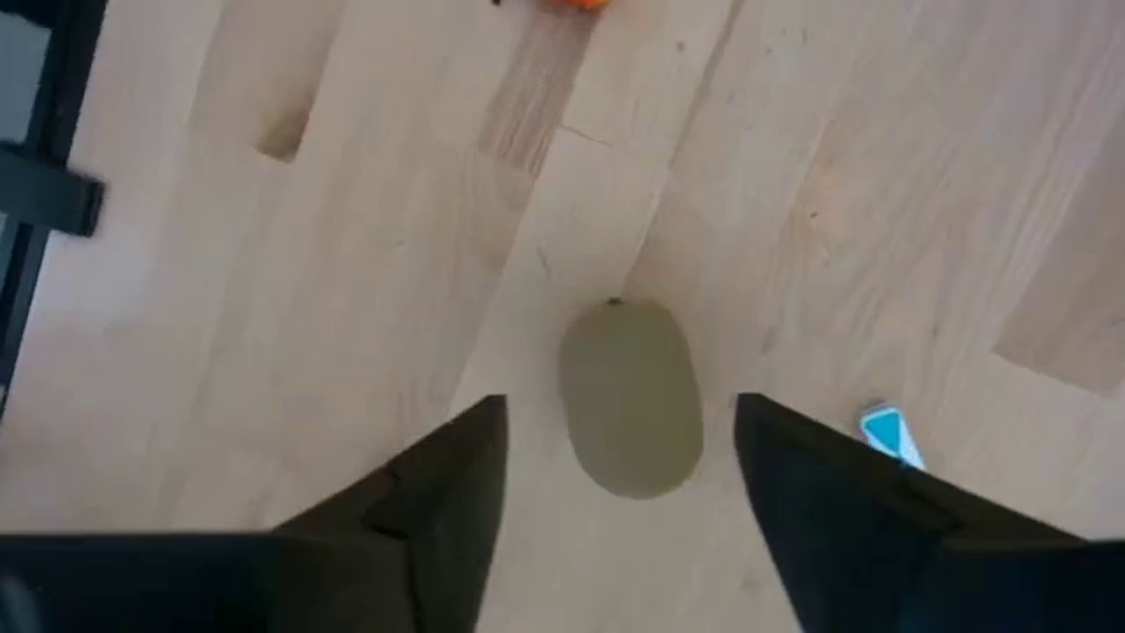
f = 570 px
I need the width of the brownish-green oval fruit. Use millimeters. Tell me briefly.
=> 47 mm, roughly.
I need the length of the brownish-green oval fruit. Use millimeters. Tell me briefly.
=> 73 mm end to end.
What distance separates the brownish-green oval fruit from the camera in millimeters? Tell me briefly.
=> Approximately 191 mm.
